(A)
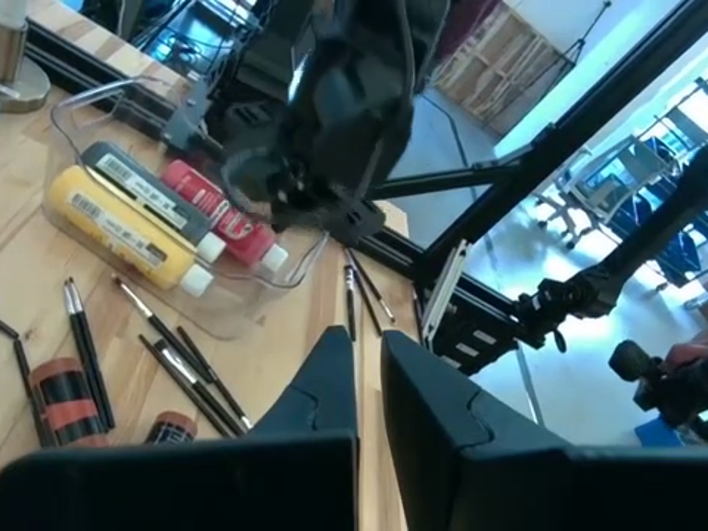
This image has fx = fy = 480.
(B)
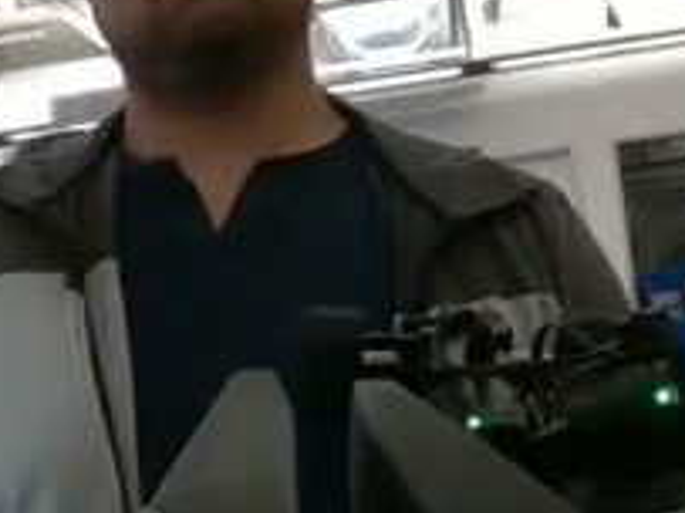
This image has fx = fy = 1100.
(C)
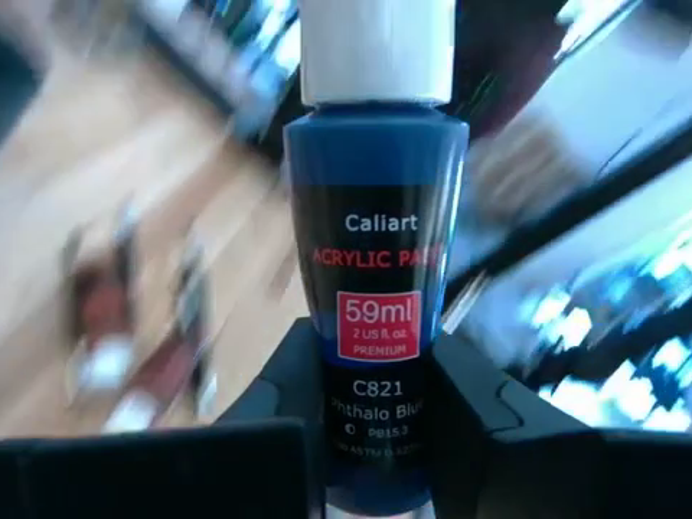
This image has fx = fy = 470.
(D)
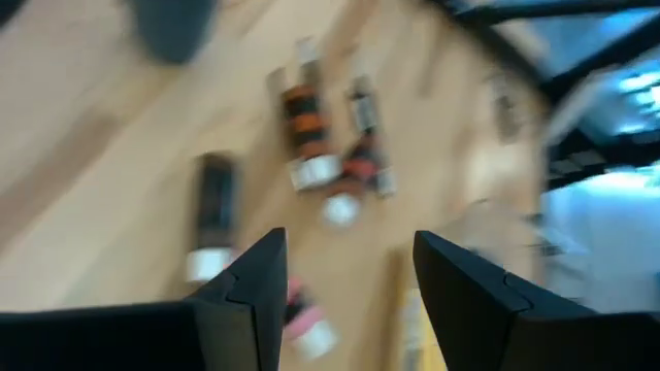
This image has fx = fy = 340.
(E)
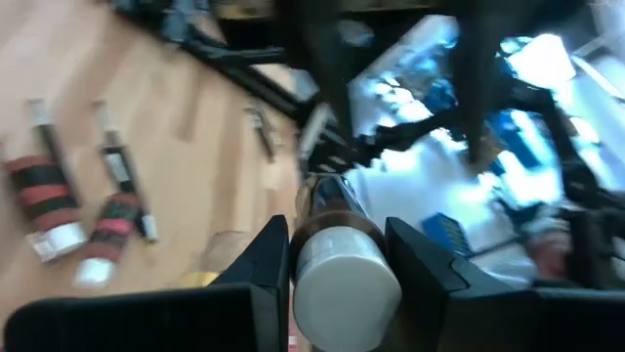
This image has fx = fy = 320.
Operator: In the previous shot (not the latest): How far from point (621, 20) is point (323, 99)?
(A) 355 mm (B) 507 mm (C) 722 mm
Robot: (B) 507 mm
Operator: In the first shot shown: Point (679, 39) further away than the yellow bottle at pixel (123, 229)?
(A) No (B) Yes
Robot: (B) Yes
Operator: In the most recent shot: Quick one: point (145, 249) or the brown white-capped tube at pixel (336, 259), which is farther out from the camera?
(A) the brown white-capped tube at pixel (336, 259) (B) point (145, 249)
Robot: (B) point (145, 249)
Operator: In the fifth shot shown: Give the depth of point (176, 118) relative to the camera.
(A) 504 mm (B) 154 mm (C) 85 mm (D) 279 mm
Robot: (A) 504 mm
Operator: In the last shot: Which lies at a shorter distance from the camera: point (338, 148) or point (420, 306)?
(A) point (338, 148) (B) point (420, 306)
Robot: (B) point (420, 306)
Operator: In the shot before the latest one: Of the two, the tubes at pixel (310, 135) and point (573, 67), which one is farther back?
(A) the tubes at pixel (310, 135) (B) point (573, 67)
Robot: (B) point (573, 67)
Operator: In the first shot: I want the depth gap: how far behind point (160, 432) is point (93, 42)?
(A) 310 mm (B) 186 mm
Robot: (A) 310 mm
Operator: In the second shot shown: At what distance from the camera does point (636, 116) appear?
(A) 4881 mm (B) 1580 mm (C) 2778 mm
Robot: (A) 4881 mm
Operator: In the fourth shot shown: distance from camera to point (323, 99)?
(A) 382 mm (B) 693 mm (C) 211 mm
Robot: (A) 382 mm
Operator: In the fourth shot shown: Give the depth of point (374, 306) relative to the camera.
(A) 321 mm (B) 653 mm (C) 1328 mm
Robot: (A) 321 mm
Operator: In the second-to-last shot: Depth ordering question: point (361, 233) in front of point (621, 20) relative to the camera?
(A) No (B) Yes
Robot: (B) Yes
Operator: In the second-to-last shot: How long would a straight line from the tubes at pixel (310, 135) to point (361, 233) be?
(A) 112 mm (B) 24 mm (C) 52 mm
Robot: (A) 112 mm
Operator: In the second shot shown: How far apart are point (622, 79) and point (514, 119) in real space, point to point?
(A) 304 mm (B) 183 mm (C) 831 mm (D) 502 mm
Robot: (D) 502 mm
